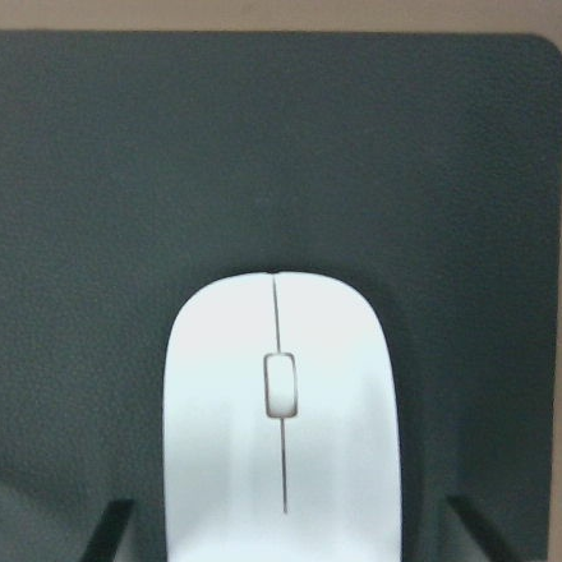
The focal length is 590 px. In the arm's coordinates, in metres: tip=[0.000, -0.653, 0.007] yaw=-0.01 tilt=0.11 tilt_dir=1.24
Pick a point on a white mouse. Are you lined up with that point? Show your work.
White mouse: at (281, 447)
Where the gripper would land: (286, 520)
Error right in the picture ≈ -0.002 m
Error up in the picture ≈ 0.024 m
Picture right, in the arm's axes = (cos(yaw), sin(yaw)) = (cos(-0.01), sin(-0.01)) = (1.000, -0.010)
Picture up, in the arm's axes = (-sin(yaw), cos(yaw)) = (0.010, 1.000)
Move = error right × picture right + error up × picture up = -0.002 × (1.000, -0.010) + 0.024 × (0.010, 1.000) = (-0.002, 0.024) m
New position = tip + move = (0.000, -0.653) + (-0.002, 0.024) = (-0.002, -0.629) m
Length of the move = √((-0.002)² + 0.024²) = 0.024 m
Lined up (within 0.02 m)? 0.024 ≥ 0.02, so no
